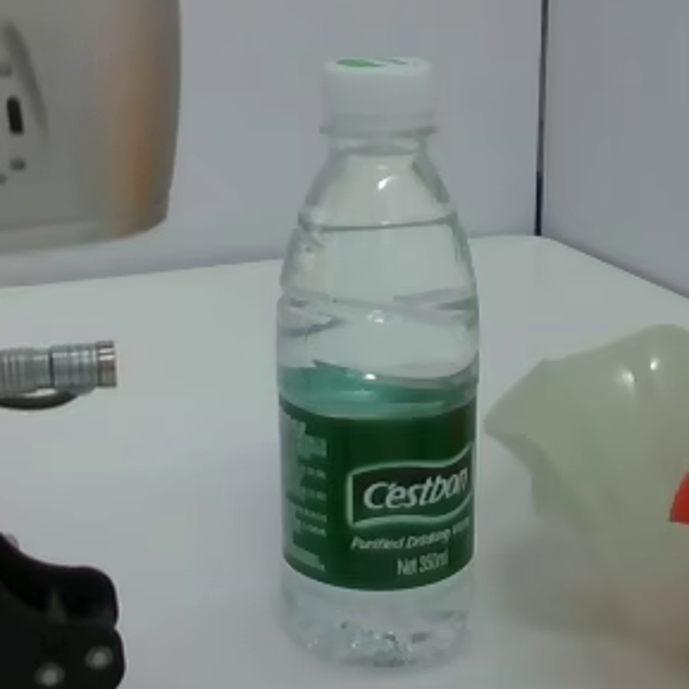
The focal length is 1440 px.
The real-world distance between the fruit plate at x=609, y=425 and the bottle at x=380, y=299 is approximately 16.3 cm.
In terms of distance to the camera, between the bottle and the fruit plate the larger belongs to the fruit plate.
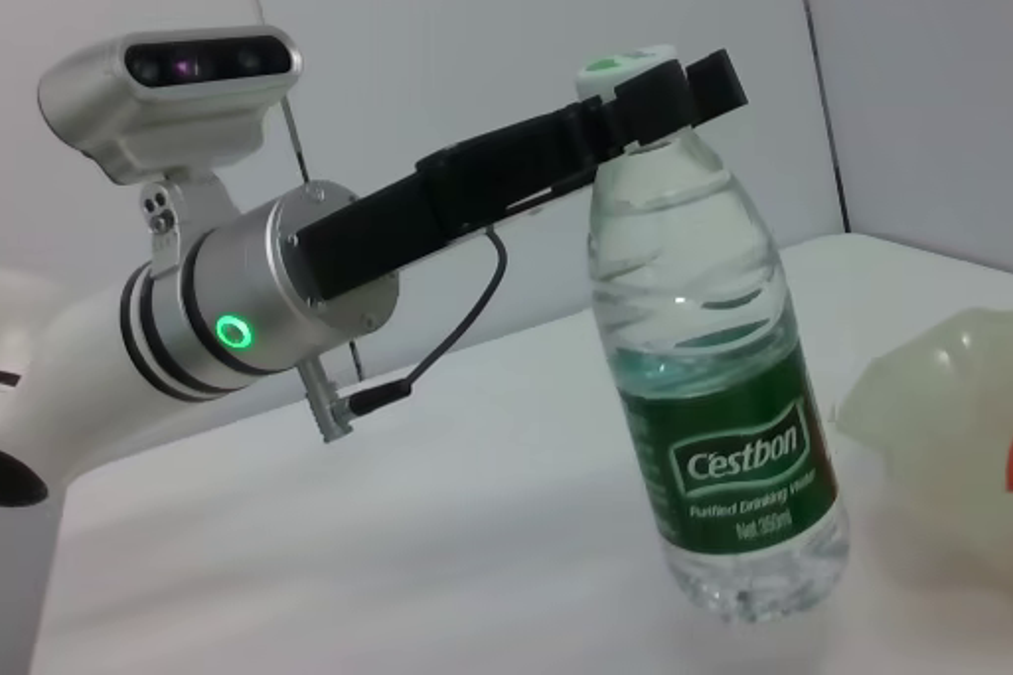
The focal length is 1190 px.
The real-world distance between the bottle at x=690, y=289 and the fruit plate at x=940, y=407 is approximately 22.9 cm.
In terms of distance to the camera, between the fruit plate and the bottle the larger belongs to the fruit plate.
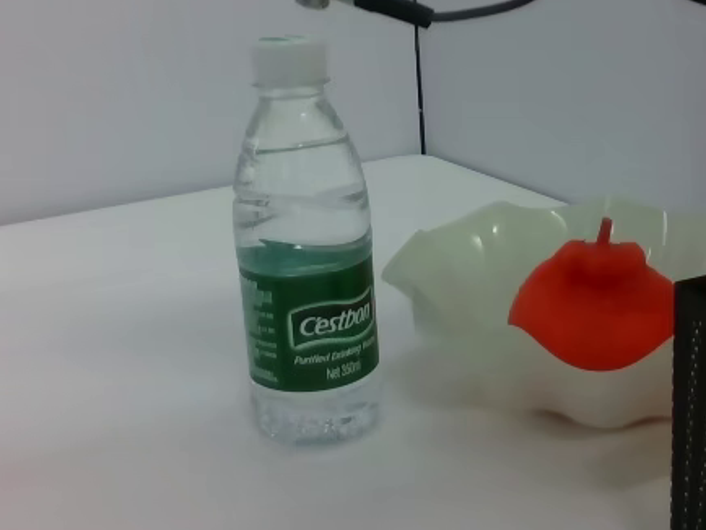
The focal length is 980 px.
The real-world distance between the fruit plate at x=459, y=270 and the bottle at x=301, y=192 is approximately 16.5 cm.
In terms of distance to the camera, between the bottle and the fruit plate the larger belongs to the fruit plate.
